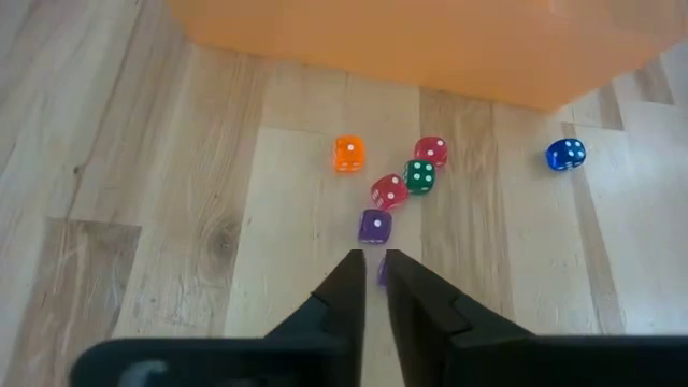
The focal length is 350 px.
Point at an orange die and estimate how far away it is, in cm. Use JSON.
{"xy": [349, 152], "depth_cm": 17.0}
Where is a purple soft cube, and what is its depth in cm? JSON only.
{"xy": [376, 218], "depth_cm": 16.0}
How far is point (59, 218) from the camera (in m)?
0.153
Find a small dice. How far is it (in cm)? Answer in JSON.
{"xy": [564, 155], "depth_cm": 19.0}
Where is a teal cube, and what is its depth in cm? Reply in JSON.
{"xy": [419, 170], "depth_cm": 17.1}
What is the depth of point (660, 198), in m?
0.202
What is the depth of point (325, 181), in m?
0.177
